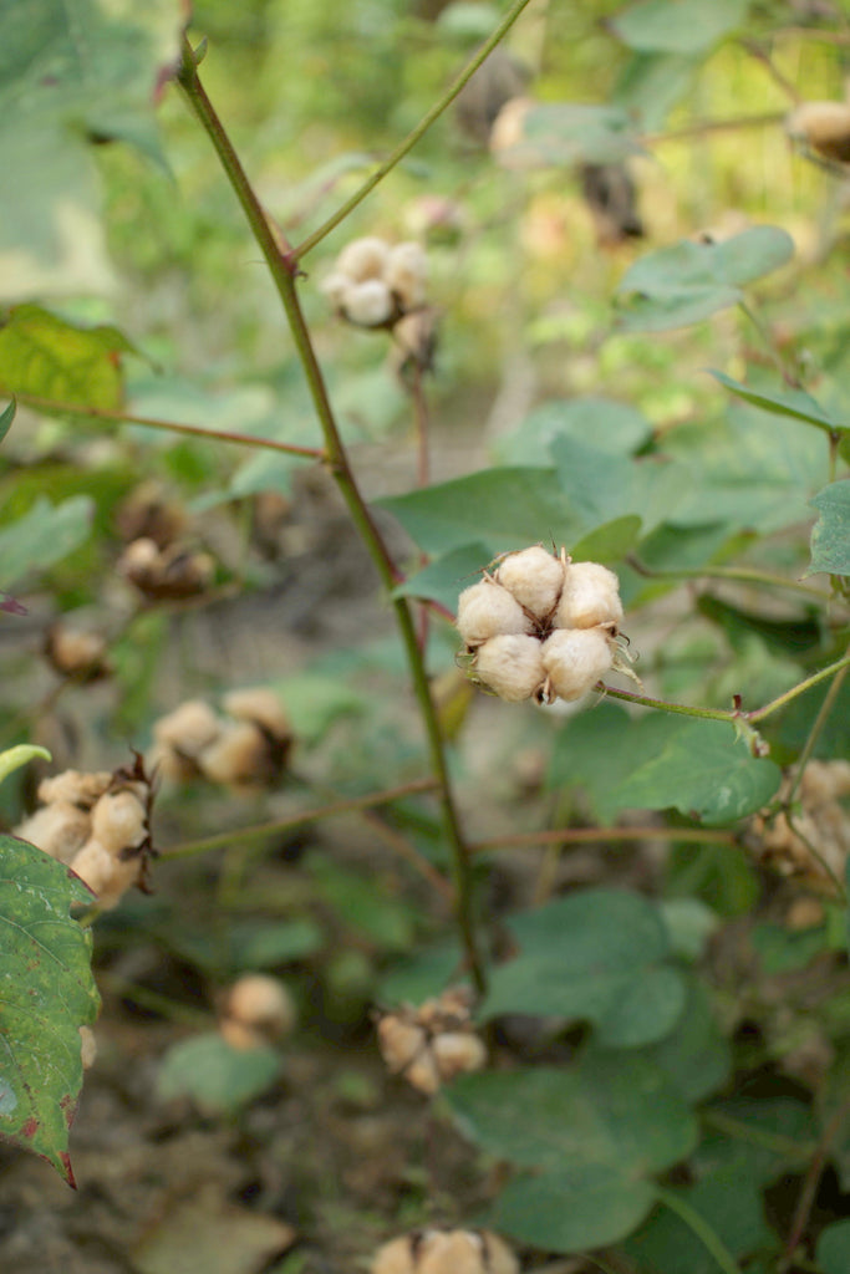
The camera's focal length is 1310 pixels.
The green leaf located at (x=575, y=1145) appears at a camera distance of 21.3 in.
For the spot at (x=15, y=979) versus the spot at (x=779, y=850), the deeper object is the spot at (x=779, y=850).
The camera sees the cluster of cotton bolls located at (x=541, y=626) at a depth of 15.0 in.
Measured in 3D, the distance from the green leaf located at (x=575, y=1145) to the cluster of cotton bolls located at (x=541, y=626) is 10.6 in.
